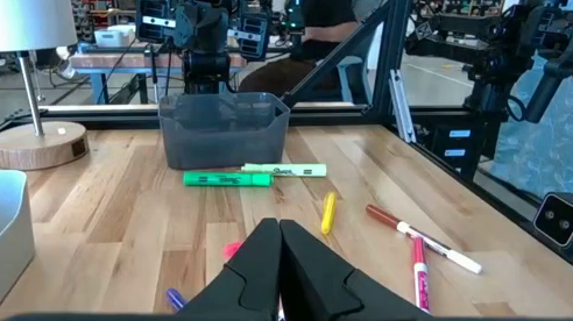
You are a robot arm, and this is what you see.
(1) Robot self-check: advance 19 inches in gripper direction; still short of the pink marker at x=418, y=268?
Solution: no
(2) Distance from the jaw tips to the dark grey bin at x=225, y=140 along the approach axis, in inches?
Solution: 17.2 inches
(3) gripper has to go left to reach the dark grey bin?
Solution: yes
(4) How far do the arm's fingertips sit from the green marker at x=196, y=177, in inches?
Solution: 16.4 inches
(5) alignment move for the pink marker at x=418, y=268, in inches?
Solution: right by 5.7 inches / down by 5.7 inches
